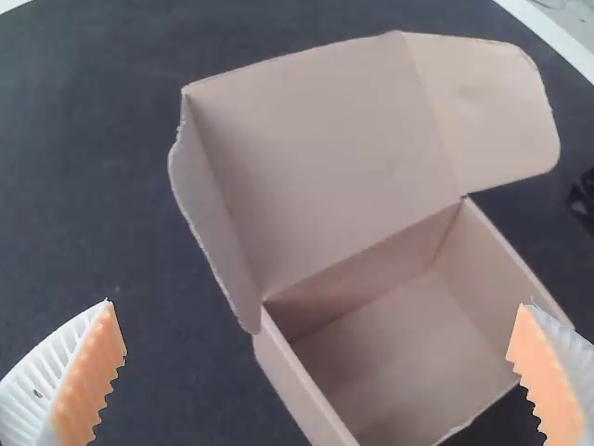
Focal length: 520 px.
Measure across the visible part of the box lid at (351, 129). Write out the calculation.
True size ≈ 12.9 cm
Endpoints: (308, 51), (405, 227)
Size in pixels = sqrt((405 - 308)^2 + (227 - 51)^2) = 201 px
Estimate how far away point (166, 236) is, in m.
0.41
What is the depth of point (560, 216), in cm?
47.9
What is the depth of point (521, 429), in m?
0.34
